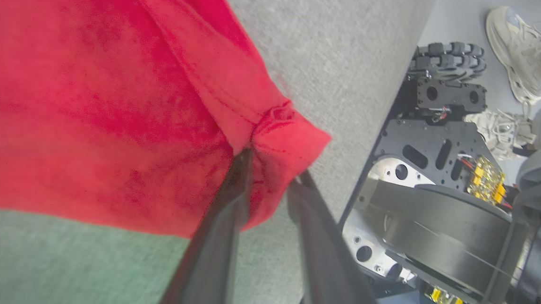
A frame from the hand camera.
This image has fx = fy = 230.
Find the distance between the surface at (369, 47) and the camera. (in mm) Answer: 115 mm.
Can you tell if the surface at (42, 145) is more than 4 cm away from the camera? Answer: Yes.
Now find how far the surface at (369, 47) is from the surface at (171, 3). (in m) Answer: Roughly 0.094 m in a straight line.
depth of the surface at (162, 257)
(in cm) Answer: Approximately 9.5 cm.
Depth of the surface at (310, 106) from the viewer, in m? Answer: Roughly 0.108 m.
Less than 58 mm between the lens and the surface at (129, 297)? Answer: No.
